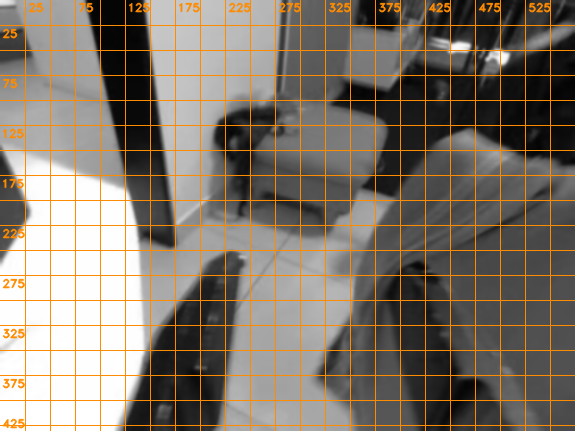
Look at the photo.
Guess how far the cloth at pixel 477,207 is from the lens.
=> 9.9 centimetres.
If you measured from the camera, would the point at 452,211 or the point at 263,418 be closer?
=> The point at 452,211, by the look of it.
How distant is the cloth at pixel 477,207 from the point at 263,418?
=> Somewhere around 91.9 centimetres.
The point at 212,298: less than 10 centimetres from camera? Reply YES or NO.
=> YES
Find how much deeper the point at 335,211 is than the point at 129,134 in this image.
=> Depth difference is 29.0 centimetres.
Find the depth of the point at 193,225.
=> It's about 128.6 centimetres away.
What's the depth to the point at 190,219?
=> The camera is 126.0 centimetres from the point at 190,219.
